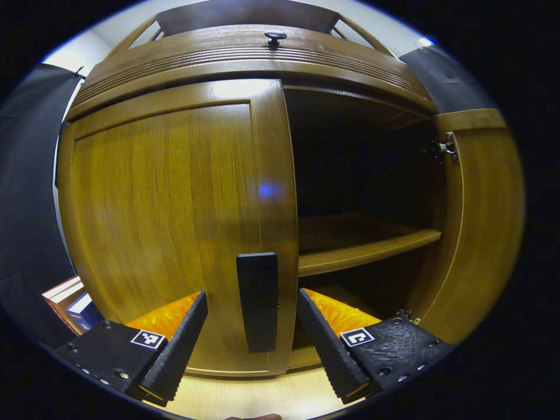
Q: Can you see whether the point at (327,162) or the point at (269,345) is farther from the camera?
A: the point at (327,162)
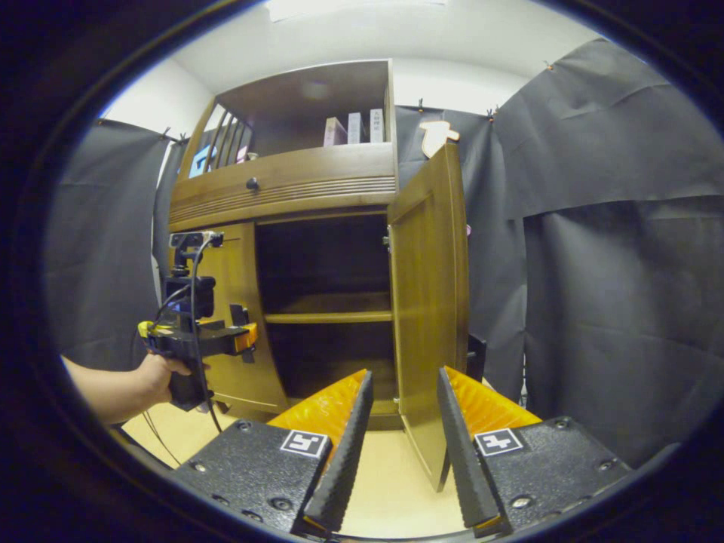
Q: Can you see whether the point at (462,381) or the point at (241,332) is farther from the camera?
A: the point at (241,332)
